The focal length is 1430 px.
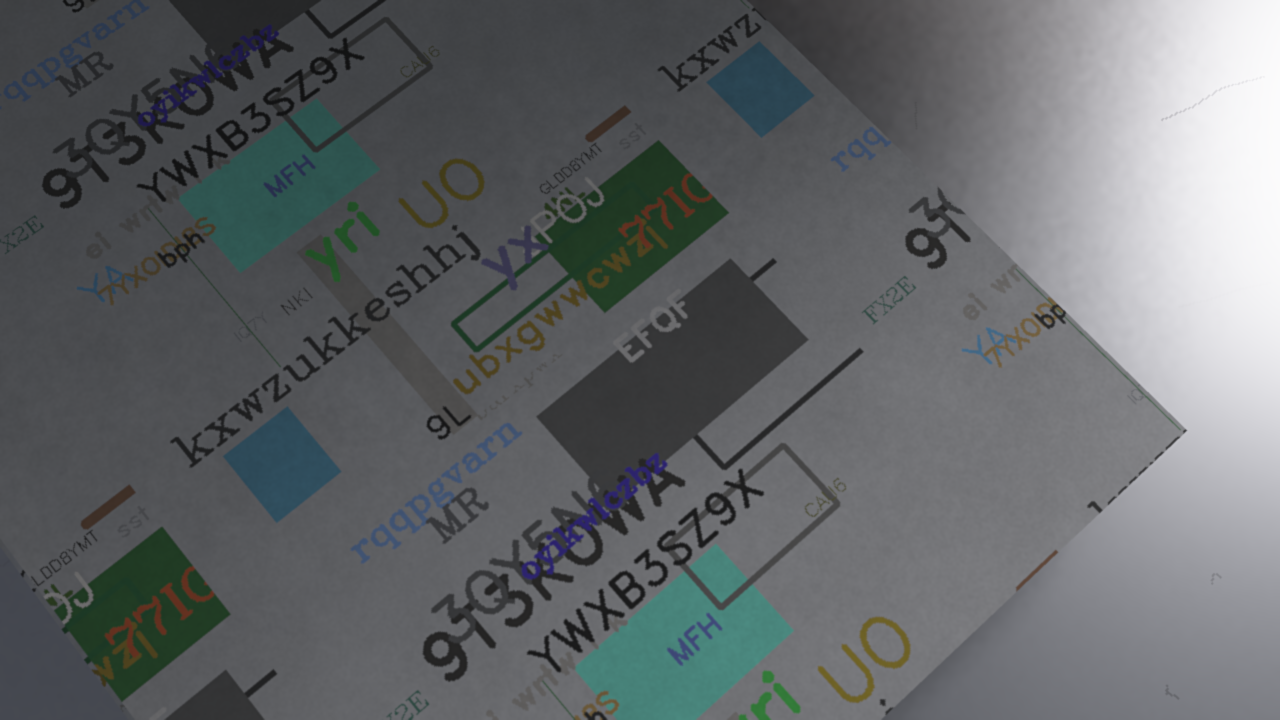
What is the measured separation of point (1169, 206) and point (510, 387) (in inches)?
5.67

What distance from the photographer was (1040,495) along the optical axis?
0.249m

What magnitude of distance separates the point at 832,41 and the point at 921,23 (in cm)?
2.0

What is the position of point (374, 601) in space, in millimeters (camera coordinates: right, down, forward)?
(-45, 41, 241)

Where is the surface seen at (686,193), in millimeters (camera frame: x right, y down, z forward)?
(9, -31, 266)

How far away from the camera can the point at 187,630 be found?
239mm

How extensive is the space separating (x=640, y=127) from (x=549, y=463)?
68 millimetres

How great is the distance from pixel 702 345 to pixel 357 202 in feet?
0.227

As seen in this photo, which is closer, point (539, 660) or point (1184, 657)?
point (539, 660)

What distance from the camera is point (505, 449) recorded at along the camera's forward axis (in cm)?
25.0

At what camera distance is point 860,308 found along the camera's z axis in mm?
259

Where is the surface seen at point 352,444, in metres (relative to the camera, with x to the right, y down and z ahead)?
(-0.050, 0.015, 0.250)

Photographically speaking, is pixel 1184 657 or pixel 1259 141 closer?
pixel 1184 657

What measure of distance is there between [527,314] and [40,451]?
0.088 meters

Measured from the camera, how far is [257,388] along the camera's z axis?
0.253 meters

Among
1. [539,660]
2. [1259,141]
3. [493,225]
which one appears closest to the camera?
[539,660]

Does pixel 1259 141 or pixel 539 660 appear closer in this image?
pixel 539 660

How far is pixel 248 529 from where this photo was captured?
0.802ft

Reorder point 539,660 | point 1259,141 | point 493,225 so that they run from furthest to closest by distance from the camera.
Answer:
point 1259,141
point 493,225
point 539,660

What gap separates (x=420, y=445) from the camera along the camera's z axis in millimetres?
250

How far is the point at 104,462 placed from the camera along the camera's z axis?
0.248m

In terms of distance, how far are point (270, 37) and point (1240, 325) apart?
200 millimetres

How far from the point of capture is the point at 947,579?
0.244 meters
